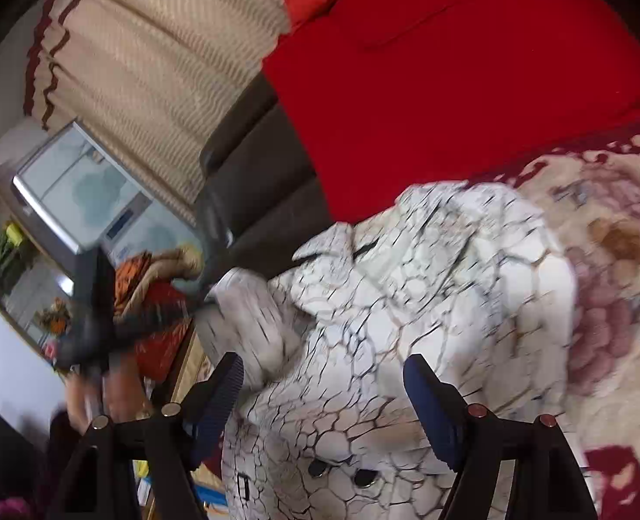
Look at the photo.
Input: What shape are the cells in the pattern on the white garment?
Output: They are irregular, many-sided shapes, like cracked stone.
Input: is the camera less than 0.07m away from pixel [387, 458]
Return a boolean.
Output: False
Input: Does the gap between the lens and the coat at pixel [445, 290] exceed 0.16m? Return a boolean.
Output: True
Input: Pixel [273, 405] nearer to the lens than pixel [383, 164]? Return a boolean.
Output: True
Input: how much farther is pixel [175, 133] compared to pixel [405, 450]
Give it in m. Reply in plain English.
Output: Relative to the camera, pixel [175, 133] is deeper than pixel [405, 450] by 0.761m.
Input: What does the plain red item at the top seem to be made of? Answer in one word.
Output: Fabric
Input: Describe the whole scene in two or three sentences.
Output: A tilted indoor view shows a white garment with a dark, crackled line pattern spread out near a gripper's two dark jaws, with plain red fabric and a floral cloth beside it. Behind them are a dark padded surface, a beige curtain and a glass-fronted panel. At the left, a blurry hand is near another black device.
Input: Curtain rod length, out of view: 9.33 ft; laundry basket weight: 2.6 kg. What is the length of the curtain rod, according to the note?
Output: The curtain rod is 9.33 ft long.
